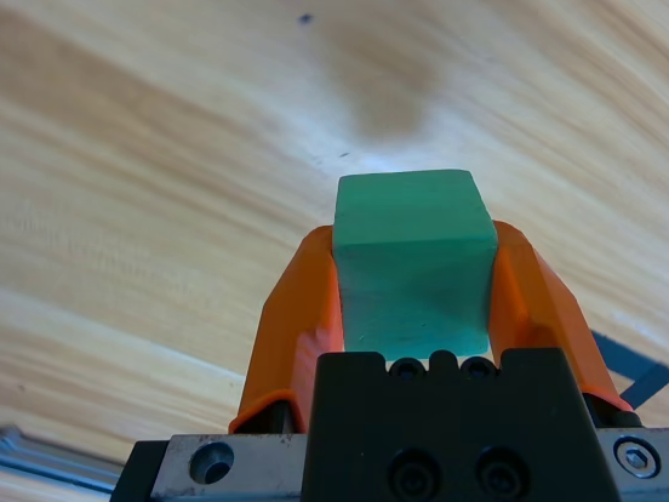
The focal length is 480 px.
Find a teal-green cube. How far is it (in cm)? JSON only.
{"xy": [413, 246], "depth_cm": 12.0}
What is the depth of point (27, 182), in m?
0.214
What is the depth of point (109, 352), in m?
0.266
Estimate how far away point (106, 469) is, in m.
0.307
